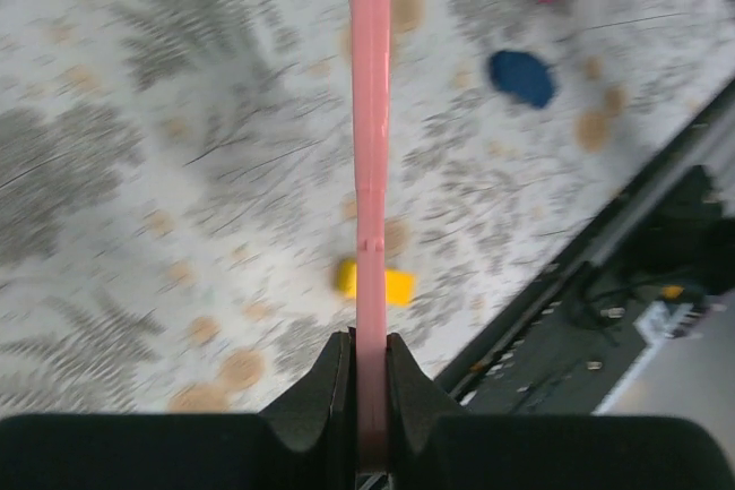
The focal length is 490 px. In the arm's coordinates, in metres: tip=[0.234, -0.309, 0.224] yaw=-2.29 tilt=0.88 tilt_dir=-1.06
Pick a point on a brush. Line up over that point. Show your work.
Brush: at (371, 170)
Spot straight below the gripper: (260, 285)
Gap right in the picture ≈ -0.003 m
Gap up in the picture ≈ 0.049 m
Picture right, in the arm's axes = (cos(yaw), sin(yaw)) = (cos(-2.29), sin(-2.29)) = (-0.659, -0.752)
Picture up, in the arm's axes = (-sin(yaw), cos(yaw)) = (0.752, -0.659)
Move = gap right · picture right + gap up · picture up = -0.003 · (-0.659, -0.752) + 0.049 · (0.752, -0.659) = (0.039, -0.030) m
Target = tip + move = (0.234, -0.309) + (0.039, -0.030) = (0.273, -0.339) m
Length of the move = √(0.039² + (-0.030)²) = 0.049 m
Lined up to begin with (within 0.02 m)? 0.049 ≥ 0.02, so no
